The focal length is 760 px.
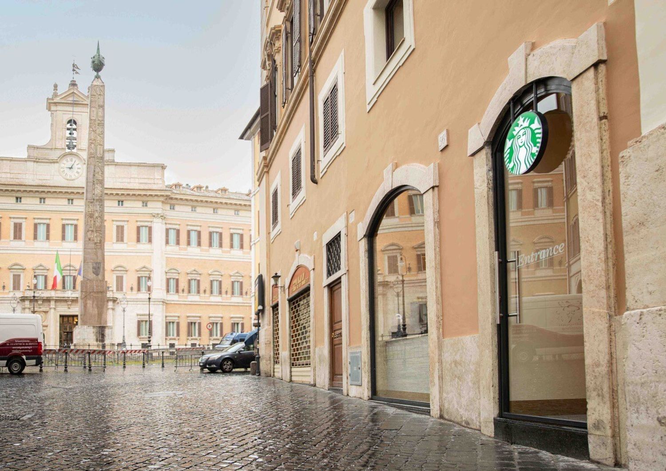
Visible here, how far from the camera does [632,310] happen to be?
4.38m

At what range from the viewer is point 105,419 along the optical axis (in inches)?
364

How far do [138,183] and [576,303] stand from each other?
6533cm

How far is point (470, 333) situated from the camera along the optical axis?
7.19 m

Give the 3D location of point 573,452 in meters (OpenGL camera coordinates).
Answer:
(1.63, -1.47, -5.17)

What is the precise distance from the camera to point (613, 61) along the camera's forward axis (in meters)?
4.80

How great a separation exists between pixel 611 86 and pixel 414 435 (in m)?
3.44

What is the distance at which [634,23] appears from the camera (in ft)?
15.0

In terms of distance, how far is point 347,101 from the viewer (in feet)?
41.3

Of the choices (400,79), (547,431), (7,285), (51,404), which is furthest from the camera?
(7,285)

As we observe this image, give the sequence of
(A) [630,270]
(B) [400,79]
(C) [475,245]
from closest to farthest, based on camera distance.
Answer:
(A) [630,270] < (C) [475,245] < (B) [400,79]

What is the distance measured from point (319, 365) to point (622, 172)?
11.0 metres

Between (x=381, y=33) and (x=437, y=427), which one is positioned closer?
(x=437, y=427)

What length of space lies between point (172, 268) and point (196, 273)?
2385 millimetres

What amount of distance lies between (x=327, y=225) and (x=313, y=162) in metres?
1.66

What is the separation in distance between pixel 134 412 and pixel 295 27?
10547 mm

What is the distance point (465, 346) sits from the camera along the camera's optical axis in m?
7.22

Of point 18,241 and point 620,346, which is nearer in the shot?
point 620,346

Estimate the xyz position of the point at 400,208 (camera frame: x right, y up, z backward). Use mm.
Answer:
(862, 342, -9695)

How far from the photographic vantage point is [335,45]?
44.4 ft

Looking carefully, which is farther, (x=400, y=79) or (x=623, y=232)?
(x=400, y=79)

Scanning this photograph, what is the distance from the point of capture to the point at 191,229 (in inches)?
2724

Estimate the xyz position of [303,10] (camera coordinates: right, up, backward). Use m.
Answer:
(-0.65, 5.06, -17.16)
